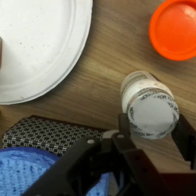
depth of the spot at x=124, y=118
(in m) The spot at x=124, y=118 sits about 0.15 metres away.
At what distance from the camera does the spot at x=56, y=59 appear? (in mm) Looks like 226 millimetres.
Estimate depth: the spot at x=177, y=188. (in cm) About 8 centimetres.
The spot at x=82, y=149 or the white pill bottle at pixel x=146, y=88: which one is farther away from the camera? That would be the white pill bottle at pixel x=146, y=88.
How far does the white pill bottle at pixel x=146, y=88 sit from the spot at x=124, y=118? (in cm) The distance is about 3 centimetres.
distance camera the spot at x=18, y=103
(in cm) The depth is 24 centimetres.
